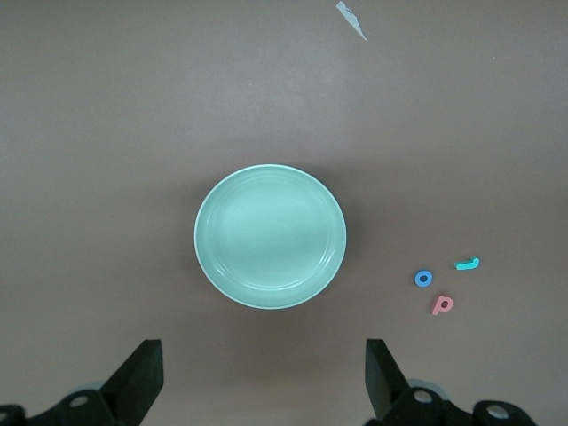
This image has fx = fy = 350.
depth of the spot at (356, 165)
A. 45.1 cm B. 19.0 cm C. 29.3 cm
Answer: A
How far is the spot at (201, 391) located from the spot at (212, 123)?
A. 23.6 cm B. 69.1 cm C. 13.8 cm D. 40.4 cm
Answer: D
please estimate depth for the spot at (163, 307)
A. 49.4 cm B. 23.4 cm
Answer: A
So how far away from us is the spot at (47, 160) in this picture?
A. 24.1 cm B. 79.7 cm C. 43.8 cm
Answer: C
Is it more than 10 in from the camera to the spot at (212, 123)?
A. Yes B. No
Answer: A
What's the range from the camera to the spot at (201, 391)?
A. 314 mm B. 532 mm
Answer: B
